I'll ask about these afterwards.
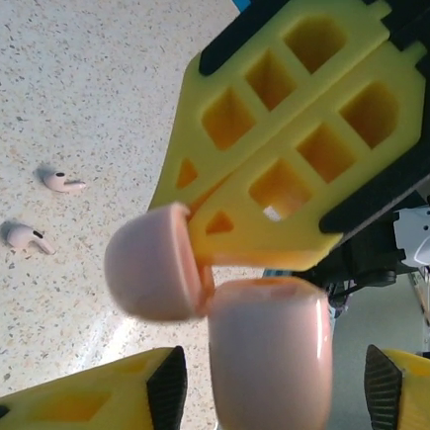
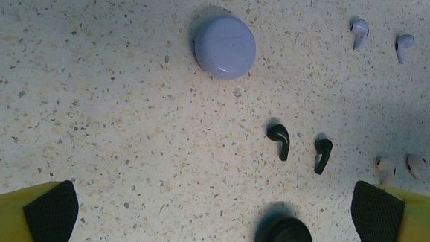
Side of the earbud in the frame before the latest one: left.
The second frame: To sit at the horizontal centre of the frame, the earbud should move left.
